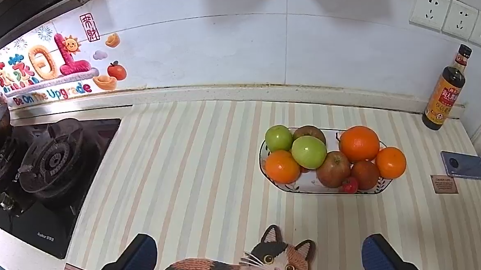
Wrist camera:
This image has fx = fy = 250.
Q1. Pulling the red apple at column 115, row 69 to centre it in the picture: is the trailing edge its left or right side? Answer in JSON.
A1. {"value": "left"}

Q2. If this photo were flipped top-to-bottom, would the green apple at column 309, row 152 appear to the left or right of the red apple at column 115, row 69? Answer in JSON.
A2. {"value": "right"}

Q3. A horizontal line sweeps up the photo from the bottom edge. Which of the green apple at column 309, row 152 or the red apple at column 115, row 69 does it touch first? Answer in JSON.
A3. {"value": "the green apple"}

